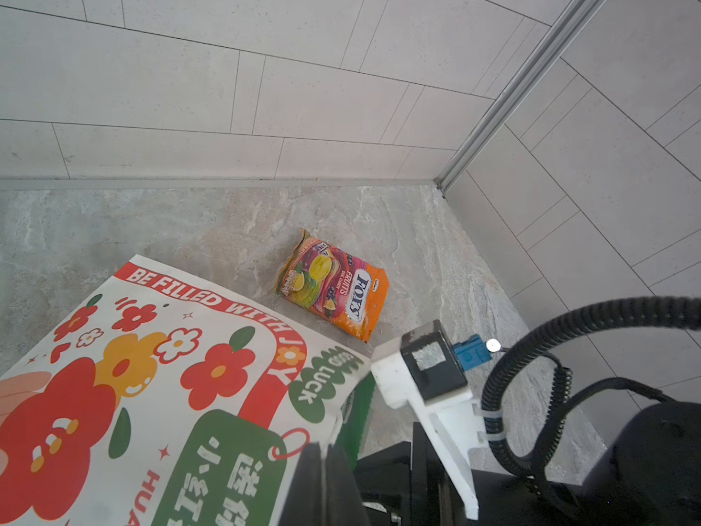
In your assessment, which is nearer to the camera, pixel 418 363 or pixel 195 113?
pixel 418 363

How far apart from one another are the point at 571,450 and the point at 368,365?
0.520 m

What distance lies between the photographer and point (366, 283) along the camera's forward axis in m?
0.510

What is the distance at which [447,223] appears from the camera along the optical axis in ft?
2.448

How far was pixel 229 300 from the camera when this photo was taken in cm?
23.8

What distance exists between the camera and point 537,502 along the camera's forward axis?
0.193m

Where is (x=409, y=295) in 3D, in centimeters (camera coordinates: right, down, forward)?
(10.0, 5.6, 57.8)

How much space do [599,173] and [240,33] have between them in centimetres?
61.8

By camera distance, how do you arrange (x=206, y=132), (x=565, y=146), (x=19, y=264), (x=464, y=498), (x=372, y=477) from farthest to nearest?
1. (x=565, y=146)
2. (x=206, y=132)
3. (x=19, y=264)
4. (x=372, y=477)
5. (x=464, y=498)

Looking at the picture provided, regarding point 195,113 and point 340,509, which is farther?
point 195,113

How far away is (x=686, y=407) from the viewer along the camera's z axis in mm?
153

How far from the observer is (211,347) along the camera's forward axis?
0.642 feet

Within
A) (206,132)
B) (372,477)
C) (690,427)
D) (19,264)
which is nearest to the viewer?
(690,427)

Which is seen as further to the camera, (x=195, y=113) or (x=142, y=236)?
(x=195, y=113)

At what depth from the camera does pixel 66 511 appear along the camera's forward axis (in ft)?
0.452

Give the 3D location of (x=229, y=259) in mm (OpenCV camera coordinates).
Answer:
(-184, -4, 466)

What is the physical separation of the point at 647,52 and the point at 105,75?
77.4 centimetres

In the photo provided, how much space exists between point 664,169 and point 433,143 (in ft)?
1.220

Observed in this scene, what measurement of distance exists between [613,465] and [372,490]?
0.440ft

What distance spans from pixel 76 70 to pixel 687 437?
0.585 m

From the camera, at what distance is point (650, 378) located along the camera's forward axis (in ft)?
1.890

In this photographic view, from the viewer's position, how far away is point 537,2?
1.874ft

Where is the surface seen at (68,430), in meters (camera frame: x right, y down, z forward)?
(-0.157, 0.087, 0.159)
